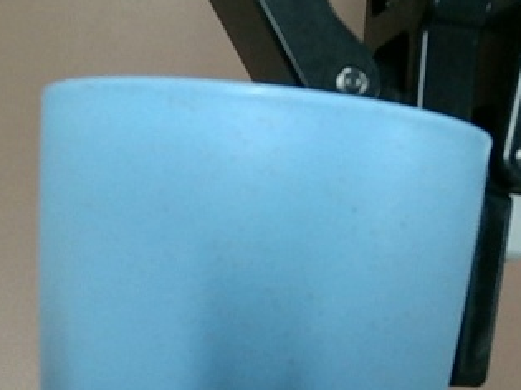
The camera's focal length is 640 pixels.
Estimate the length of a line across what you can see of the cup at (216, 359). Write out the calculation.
True size: about 6.6 cm
Edge pixels: (42, 359), (452, 359)
Apparent size = 452 - 42 = 410 px
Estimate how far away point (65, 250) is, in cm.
9.3
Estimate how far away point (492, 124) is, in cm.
15.2
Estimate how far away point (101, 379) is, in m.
0.093
